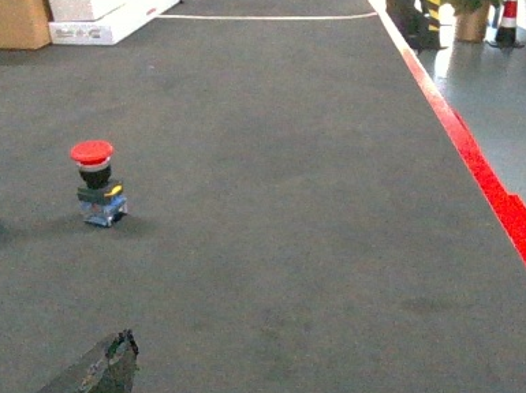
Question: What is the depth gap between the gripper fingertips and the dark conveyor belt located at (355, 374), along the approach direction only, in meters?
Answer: 0.200

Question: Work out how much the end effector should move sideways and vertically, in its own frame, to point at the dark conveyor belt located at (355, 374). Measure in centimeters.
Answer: right 2.5; down 21.1

